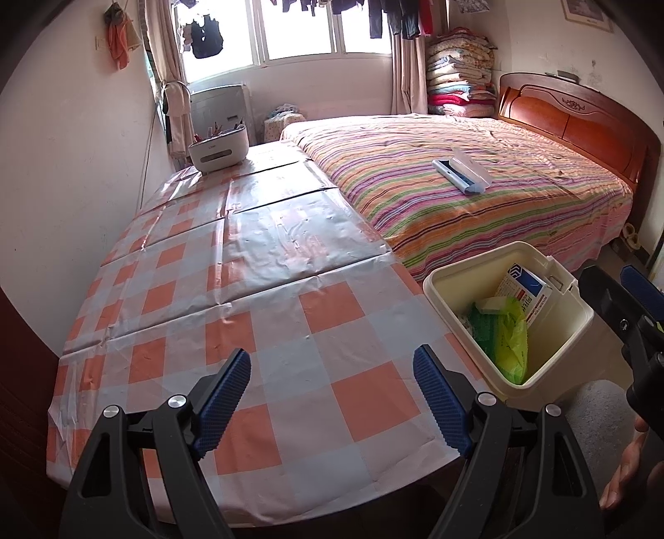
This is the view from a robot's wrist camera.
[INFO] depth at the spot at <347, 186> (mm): 545
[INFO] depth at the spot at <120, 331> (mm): 260
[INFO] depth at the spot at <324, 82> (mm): 2058
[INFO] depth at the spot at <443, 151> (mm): 638
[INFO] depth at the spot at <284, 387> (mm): 202
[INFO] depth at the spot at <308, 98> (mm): 2141
